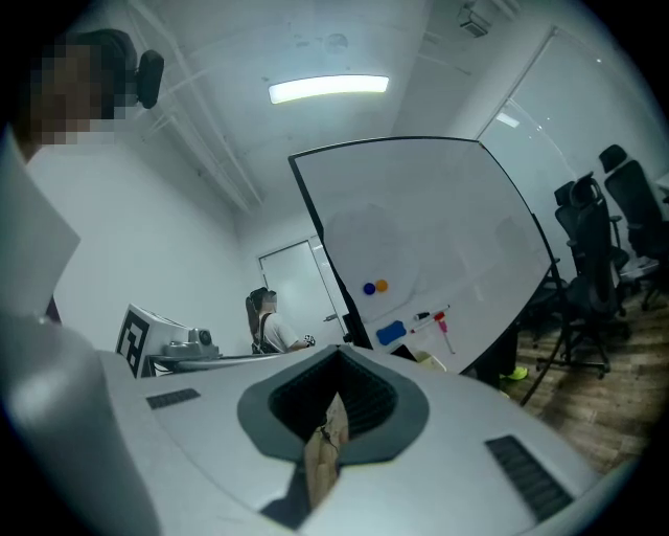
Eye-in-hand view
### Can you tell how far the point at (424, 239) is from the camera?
17in

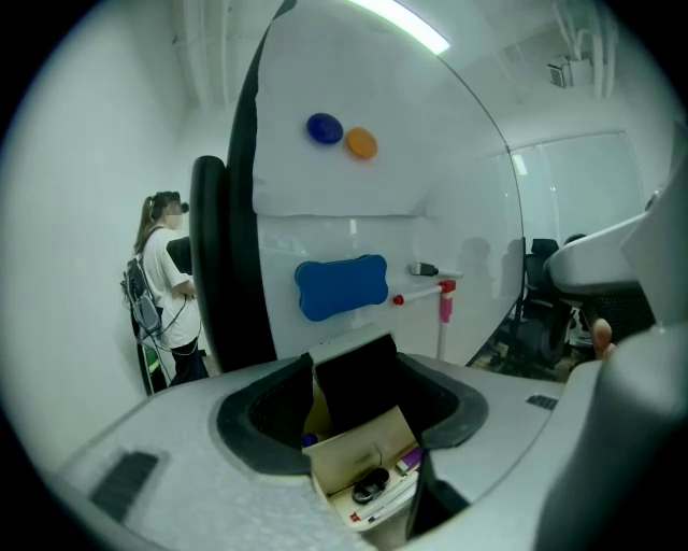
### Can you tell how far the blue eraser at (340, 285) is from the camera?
5in

